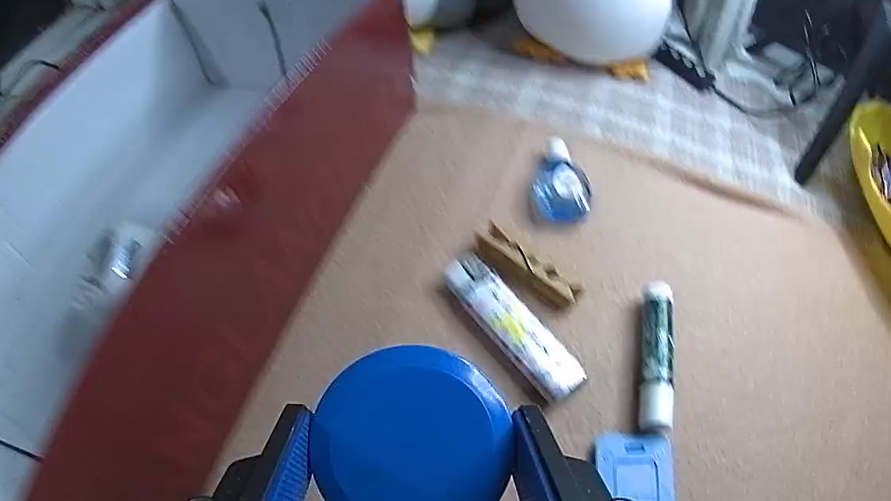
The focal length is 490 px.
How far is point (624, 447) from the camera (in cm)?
19.3
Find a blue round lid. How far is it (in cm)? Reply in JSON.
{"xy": [409, 432], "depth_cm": 10.7}
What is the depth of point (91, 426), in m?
0.126
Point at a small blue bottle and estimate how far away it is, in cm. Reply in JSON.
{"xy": [560, 187], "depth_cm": 25.1}
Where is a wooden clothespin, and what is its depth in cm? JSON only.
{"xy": [498, 249], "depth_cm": 24.2}
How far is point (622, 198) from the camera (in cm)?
26.6
